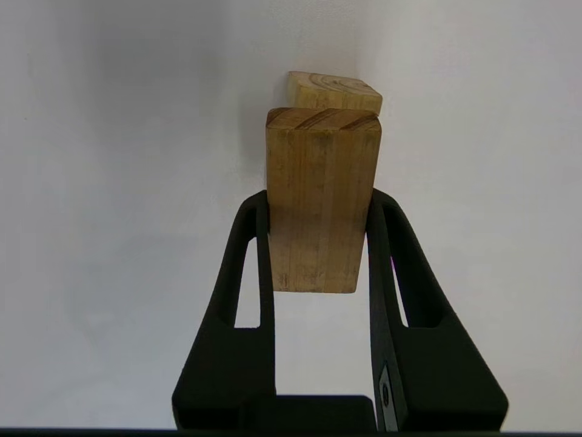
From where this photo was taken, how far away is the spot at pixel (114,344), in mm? 209 millimetres.
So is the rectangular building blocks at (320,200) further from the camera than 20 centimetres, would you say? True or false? False.
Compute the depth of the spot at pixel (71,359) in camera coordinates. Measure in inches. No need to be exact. 8 inches.
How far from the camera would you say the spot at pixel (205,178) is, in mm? 180 millimetres.
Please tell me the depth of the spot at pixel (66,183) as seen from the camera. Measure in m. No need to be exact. 0.17 metres.
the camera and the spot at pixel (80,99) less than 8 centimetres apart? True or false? False.
